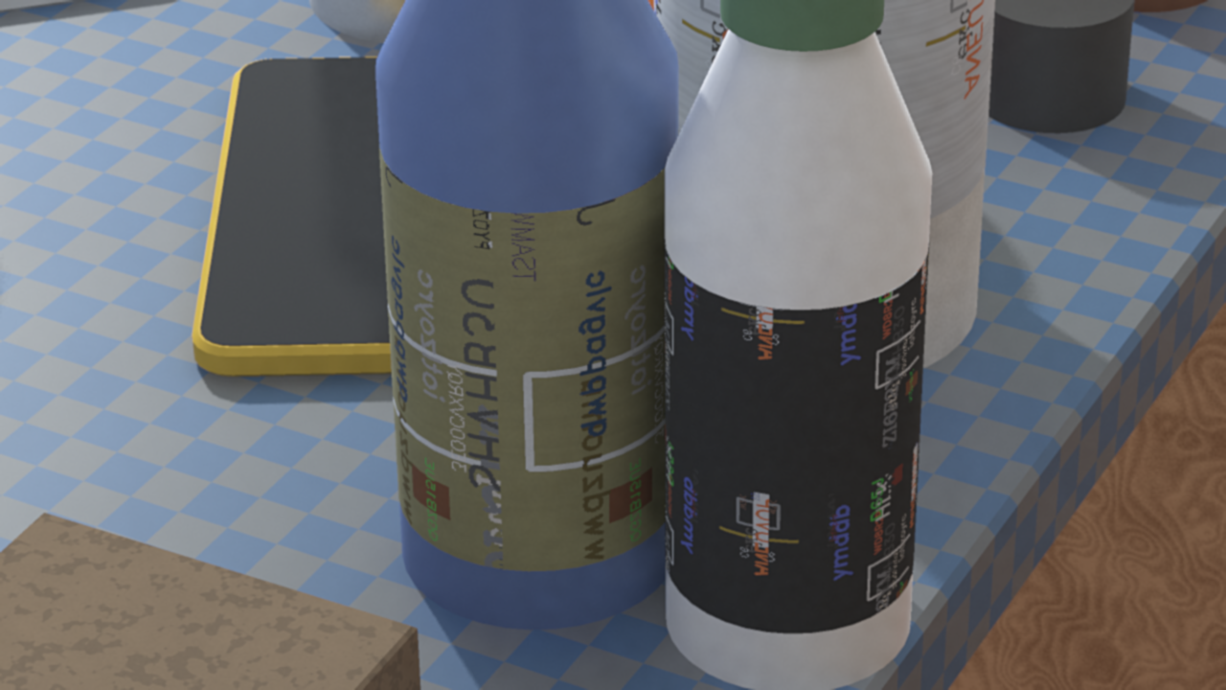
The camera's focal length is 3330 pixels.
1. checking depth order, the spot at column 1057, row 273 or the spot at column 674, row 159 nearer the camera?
Closer: the spot at column 674, row 159
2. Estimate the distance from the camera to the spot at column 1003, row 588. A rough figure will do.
Roughly 29in from the viewpoint.
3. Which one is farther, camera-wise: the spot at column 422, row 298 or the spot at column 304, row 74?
The spot at column 304, row 74 is deeper.
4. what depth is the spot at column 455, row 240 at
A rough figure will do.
It's 25in away.
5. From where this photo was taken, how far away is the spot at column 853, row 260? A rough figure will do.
Somewhere near 24in.
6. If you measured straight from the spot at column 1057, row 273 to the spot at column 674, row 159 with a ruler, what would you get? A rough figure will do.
I'd say 8in.
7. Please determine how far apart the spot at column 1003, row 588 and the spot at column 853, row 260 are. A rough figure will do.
About 6in apart.
